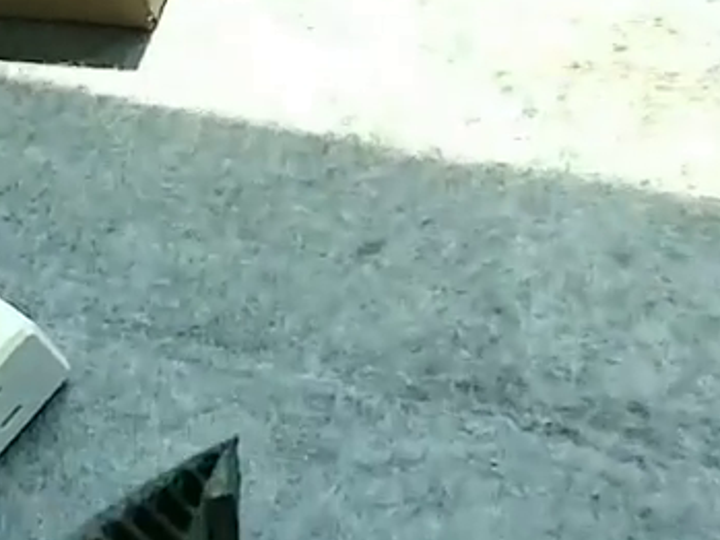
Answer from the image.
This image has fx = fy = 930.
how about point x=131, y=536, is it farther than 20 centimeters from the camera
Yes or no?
no

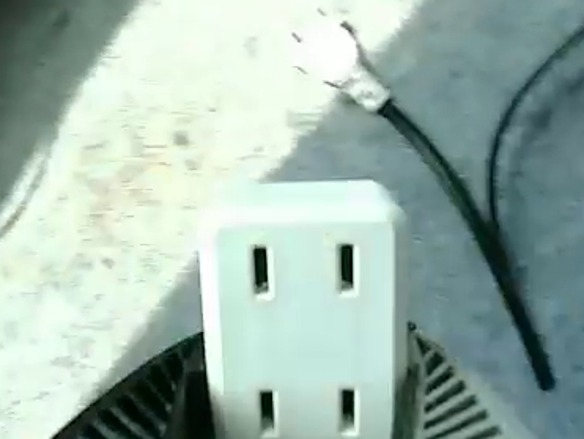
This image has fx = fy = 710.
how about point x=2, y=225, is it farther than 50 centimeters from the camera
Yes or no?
no

